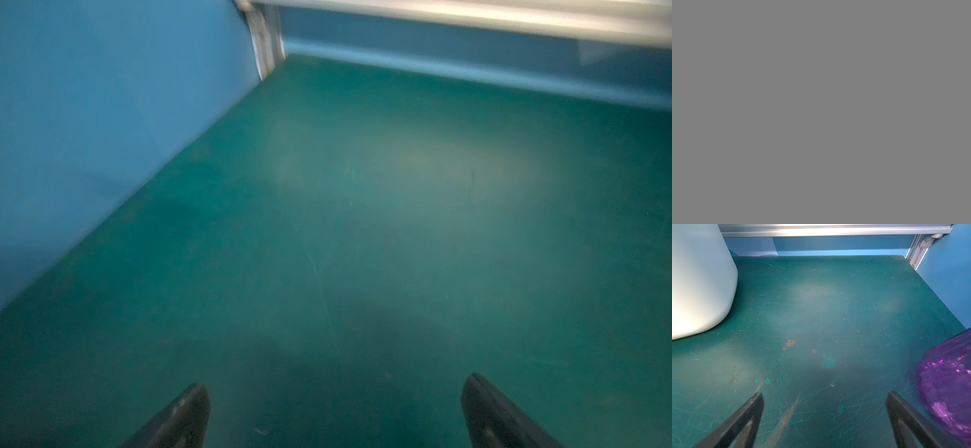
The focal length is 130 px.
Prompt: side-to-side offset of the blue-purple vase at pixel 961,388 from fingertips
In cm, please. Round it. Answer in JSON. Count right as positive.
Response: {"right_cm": 12}

